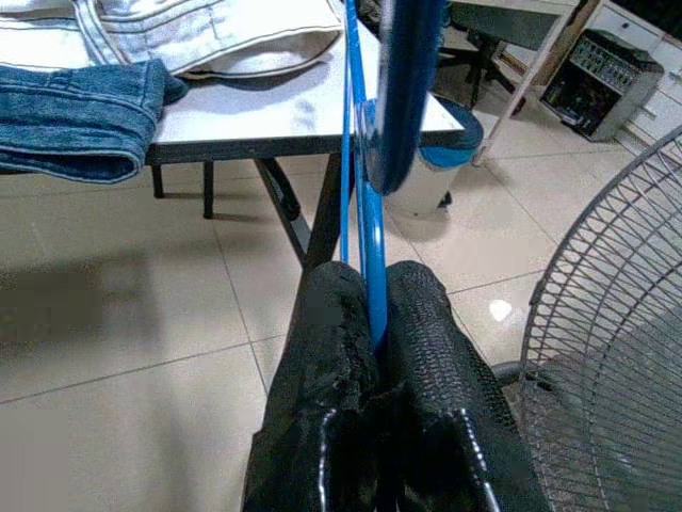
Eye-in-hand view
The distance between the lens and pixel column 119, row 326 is 91.1 centimeters.
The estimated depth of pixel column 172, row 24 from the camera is 26.3 centimeters.
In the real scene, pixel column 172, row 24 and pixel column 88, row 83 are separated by 6.4 centimeters, point to point.
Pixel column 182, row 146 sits 27.1 centimeters from the camera.
